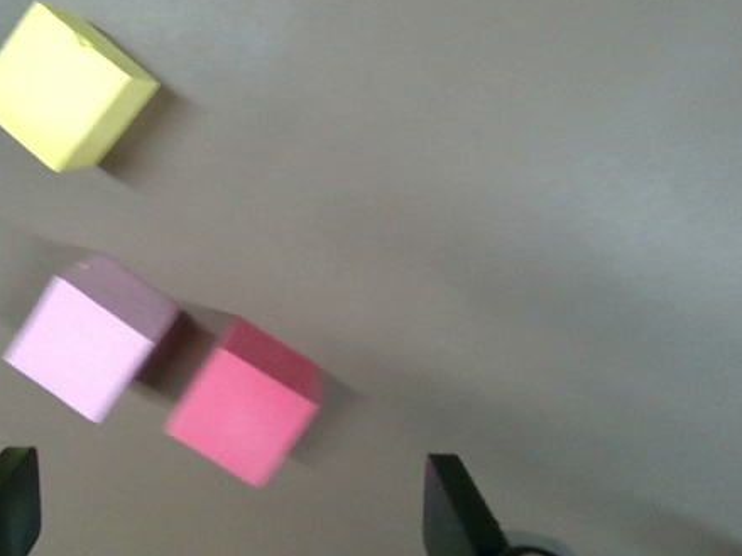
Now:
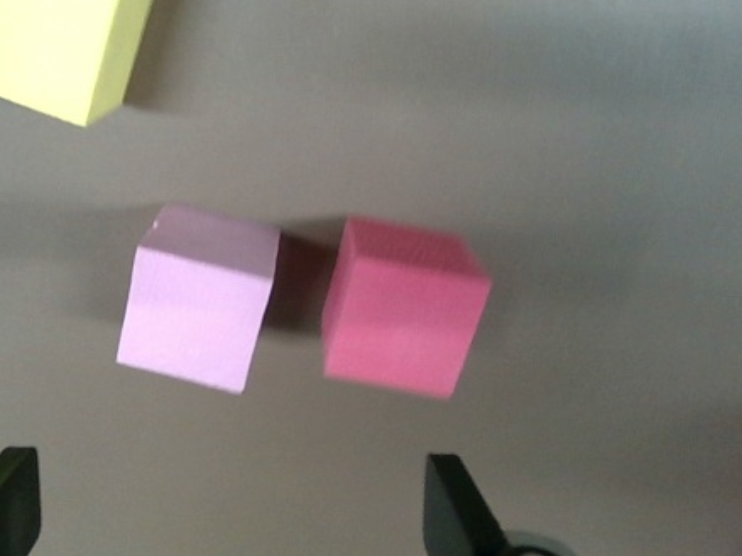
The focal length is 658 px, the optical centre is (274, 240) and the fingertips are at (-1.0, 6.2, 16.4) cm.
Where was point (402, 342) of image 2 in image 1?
[233, 428]
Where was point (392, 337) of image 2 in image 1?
[228, 422]
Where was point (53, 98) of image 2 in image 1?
[40, 143]
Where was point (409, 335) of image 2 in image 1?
[241, 425]
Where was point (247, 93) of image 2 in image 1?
[193, 193]
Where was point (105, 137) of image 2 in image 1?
[70, 185]
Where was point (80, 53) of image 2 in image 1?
[74, 120]
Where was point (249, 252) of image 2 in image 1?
[146, 314]
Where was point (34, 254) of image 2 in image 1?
out of view
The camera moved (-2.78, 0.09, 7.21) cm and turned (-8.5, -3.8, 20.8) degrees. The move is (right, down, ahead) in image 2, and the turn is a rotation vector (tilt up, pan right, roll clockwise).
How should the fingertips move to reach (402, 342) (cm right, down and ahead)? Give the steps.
In image 1: (233, 428)
Lens distortion: small
Without the rotation = (233, 428) rotated by (8.5, 3.8, -20.8) degrees = (327, 323)
Shift in x = 327 - 402 = -75 px
Pixels from centre = 327 - 274 = 53 px
Depth = (focal length * move right - pixels from centre * move ahead) / shift = (658 * (-2.78) - 53 * 7.21) / (-75) = (-1829.24 - 382.13) / (-75) = -2211.37 / (-75) = 29.5 cm
Right of the camera = (x - centre x) * depth / focal length = (402 - 274) * 29.5 / 658 = 5.7 cm
Down from the camera = (y - centre y) * depth / focal length = (342 - 240) * 29.5 / 658 = 4.6 cm
Offset = (right, down, depth) - fingertips = (5.7, 4.6, 29.5) - (-1.0, 6.2, 16.4) = (6.7, -1.6, 13.1) cm
Is that point where the fingertips would close? no
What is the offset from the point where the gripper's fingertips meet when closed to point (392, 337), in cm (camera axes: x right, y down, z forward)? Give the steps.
In image 1: (228, 422)
Lens distortion: small
Without the rotation = (228, 422) rotated by (8.5, 3.8, -20.8) degrees = (320, 319)
Shift in x = 320 - 392 = -72 px
Pixels from centre = 320 - 274 = 46 px
Depth = (focal length * move right - pixels from centre * move ahead) / shift = (658 * (-2.78) - 46 * 7.21) / (-72) = (-1829.24 - 331.66) / (-72) = -2160.9 / (-72) = 30.0 cm
Right of the camera = (x - centre x) * depth / focal length = (392 - 274) * 30.0 / 658 = 5.4 cm
Down from the camera = (y - centre y) * depth / focal length = (337 - 240) * 30.0 / 658 = 4.4 cm
Offset = (right, down, depth) - fingertips = (5.4, 4.4, 30.0) - (-1.0, 6.2, 16.4) = (6.4, -1.8, 13.6) cm
Is that point where the fingertips would close? no
